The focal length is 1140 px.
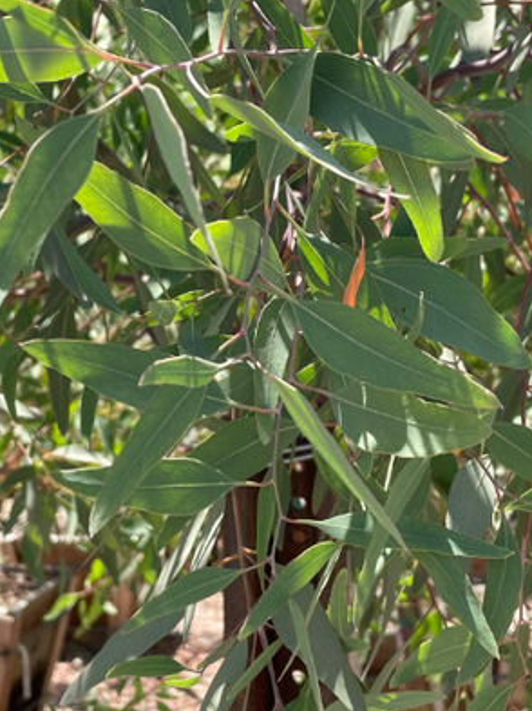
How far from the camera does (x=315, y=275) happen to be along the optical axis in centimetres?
46

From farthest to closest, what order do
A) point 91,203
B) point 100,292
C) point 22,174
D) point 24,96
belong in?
point 100,292, point 24,96, point 91,203, point 22,174

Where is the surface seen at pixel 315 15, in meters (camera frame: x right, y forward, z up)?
(0.08, 1.80, 0.55)

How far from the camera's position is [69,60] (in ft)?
1.09

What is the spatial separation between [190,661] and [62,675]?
1.18 ft

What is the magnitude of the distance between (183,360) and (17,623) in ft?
7.59

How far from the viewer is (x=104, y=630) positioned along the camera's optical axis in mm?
3285

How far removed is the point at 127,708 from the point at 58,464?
620 millimetres

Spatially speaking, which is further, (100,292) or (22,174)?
(100,292)

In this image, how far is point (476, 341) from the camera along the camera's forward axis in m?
0.41

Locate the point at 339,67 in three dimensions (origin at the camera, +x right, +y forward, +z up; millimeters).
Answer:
(26, 396, 101)

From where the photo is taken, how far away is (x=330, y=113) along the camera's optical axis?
392 mm

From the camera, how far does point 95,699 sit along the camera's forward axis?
7.94 ft

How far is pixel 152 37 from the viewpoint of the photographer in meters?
0.35

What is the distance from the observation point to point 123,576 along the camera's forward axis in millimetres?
1974

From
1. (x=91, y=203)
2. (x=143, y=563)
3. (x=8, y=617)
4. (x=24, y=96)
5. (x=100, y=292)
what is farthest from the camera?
(x=8, y=617)

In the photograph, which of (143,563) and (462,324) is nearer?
(462,324)

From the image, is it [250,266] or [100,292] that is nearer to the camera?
[250,266]

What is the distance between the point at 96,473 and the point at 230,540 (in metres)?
0.55

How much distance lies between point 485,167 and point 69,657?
2581 millimetres

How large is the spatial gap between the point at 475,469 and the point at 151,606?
19cm

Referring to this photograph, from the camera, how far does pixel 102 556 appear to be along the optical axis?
5.36 feet

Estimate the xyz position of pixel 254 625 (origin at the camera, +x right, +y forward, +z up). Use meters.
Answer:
(0.00, 0.46, -0.11)
